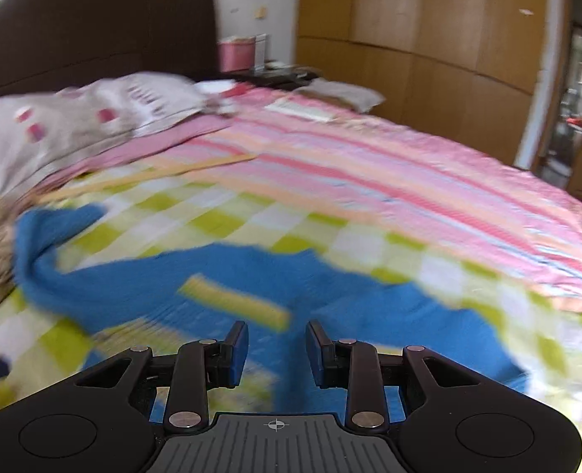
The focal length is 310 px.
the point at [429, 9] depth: 142.8 cm
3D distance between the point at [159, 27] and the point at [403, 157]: 97.0 cm
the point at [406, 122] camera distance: 190.1 cm
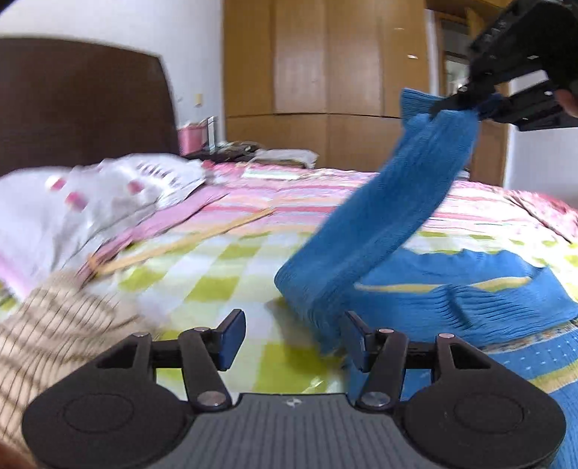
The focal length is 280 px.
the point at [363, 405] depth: 5.5 cm
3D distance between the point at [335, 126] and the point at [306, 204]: 160.2 cm
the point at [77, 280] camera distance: 28.1 cm
